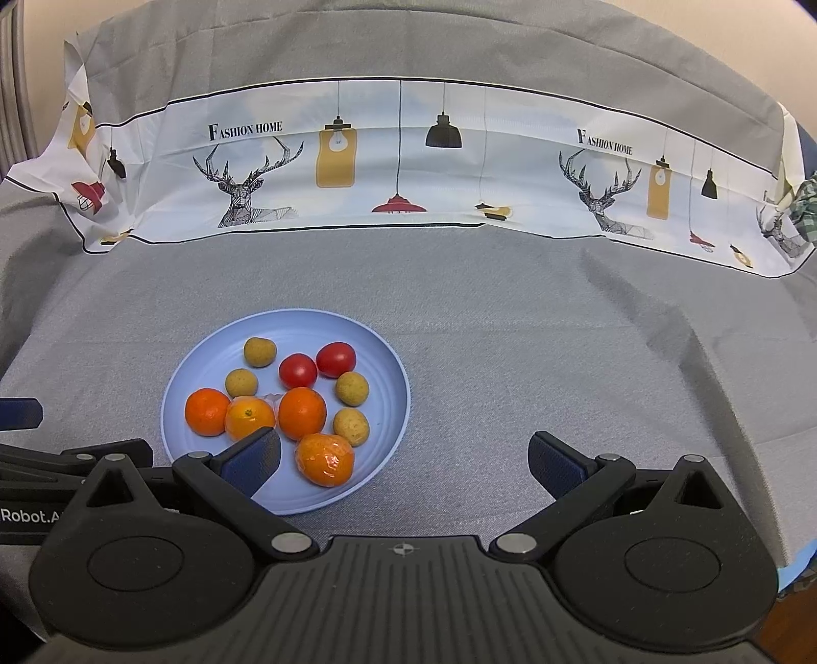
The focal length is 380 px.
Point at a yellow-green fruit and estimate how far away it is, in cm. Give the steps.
Location: (350, 423)
Edges: (336, 414), (367, 437)
Size in pixels = sqrt((367 - 336)^2 + (437 - 414)^2) = 39 px
Real size ≈ 2.9 cm
Depth = focal length * real size / size in pixels = 380 * 2.9 / 39 = 28.3 cm
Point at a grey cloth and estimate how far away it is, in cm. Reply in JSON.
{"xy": [653, 358], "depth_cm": 36.3}
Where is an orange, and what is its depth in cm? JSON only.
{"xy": [325, 457], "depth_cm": 23.9}
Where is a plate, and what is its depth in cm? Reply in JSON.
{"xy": [296, 330], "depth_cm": 35.2}
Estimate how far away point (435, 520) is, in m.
0.245
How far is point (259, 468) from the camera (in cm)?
11.1
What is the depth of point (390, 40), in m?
0.465
